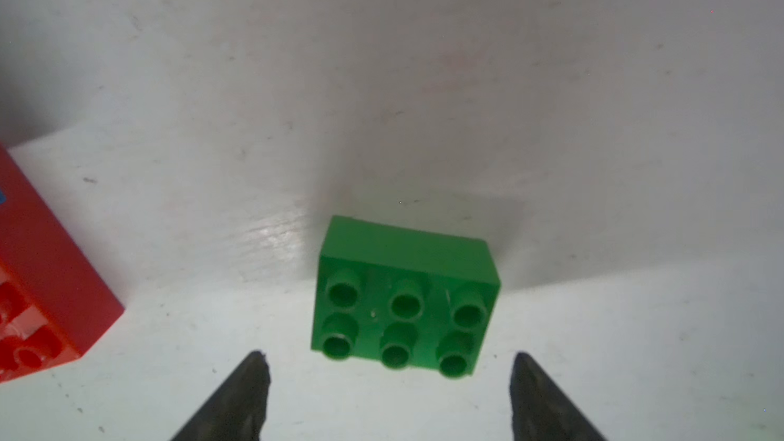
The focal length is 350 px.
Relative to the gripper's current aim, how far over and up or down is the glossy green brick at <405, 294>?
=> 5 millimetres to the right; 22 millimetres up
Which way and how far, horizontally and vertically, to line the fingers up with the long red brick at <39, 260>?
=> 103 millimetres to the left; 19 millimetres up
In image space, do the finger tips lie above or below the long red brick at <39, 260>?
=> below
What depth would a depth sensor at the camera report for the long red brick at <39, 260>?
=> roughly 105 millimetres
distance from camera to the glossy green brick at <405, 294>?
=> roughly 89 millimetres
